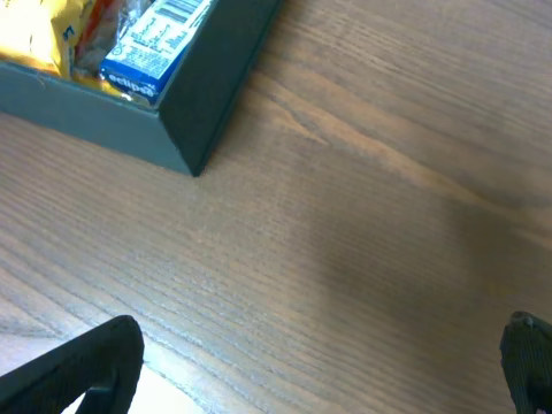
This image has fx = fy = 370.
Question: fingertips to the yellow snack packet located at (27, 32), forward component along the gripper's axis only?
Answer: 13.4cm

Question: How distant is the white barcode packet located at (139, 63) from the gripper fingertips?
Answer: 17.6cm

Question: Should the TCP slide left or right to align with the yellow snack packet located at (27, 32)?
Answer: left

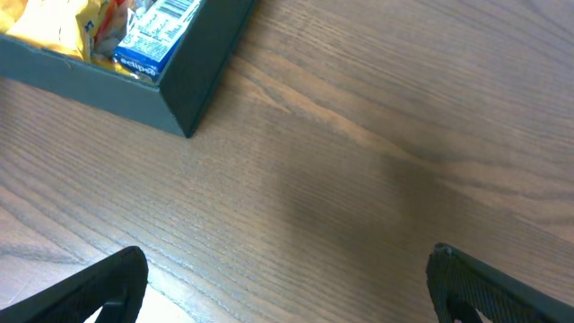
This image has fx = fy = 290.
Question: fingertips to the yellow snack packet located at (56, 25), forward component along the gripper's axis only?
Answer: 13.4cm

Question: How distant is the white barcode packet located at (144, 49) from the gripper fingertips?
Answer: 17.6cm

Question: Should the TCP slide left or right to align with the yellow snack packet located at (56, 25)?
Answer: left

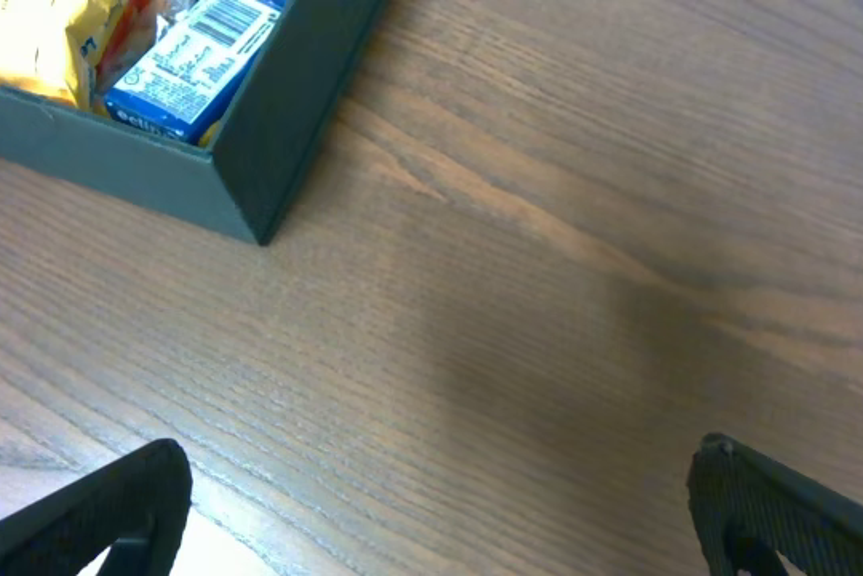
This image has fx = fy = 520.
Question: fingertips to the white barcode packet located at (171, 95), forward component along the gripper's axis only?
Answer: 13.3cm

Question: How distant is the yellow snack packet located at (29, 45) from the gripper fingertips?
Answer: 21.3cm

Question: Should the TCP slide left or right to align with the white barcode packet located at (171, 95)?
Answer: left

